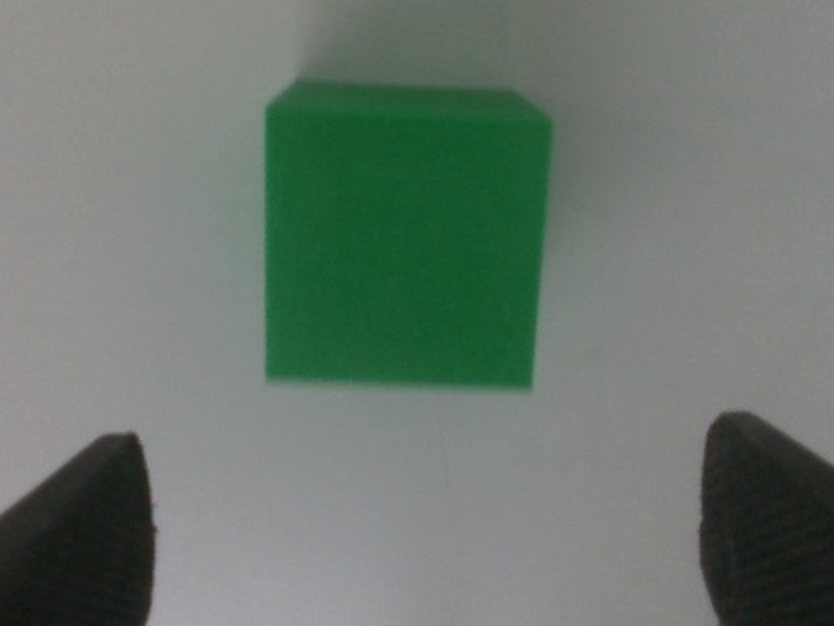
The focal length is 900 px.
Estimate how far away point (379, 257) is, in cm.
15.4
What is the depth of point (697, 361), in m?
0.216
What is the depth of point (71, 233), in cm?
20.8
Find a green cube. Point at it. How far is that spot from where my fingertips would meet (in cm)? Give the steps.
Where the fingertips would meet: at (434, 501), depth ≈ 11.9 cm
Green cube: at (407, 167), depth ≈ 15.0 cm
Ahead = object depth − fingertip depth = 15.0 − 11.9 = 3.1 cm
Right of the fingertips ≈ -0.3 cm
Down from the fingertips ≈ -4.7 cm
Total distance = √(ahead² + right² + down²) = √(3.1² + (-0.3)² + (-4.7)²) = 5.6 cm
